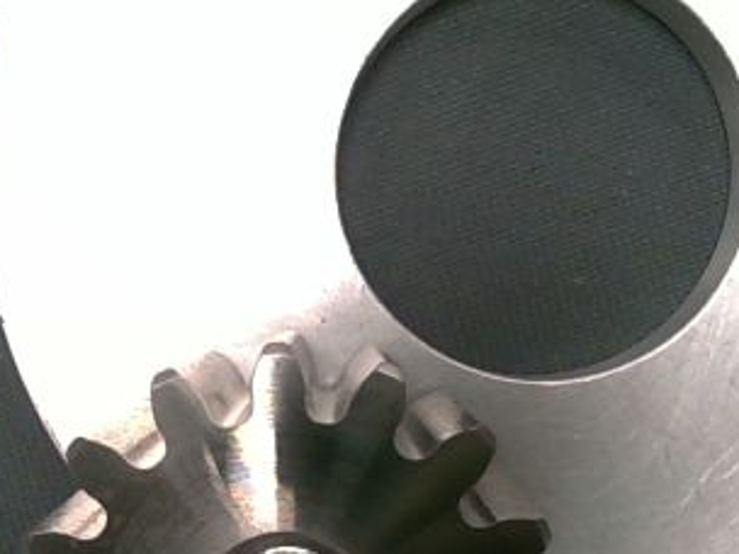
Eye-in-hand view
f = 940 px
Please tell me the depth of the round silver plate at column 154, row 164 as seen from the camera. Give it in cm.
11.4 centimetres
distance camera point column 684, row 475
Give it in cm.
11.8 centimetres
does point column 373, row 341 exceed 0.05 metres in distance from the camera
yes
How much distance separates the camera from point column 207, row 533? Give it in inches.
3.3 inches
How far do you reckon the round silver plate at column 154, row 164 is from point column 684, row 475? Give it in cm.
7.7 centimetres
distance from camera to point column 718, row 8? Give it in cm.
11.7 centimetres
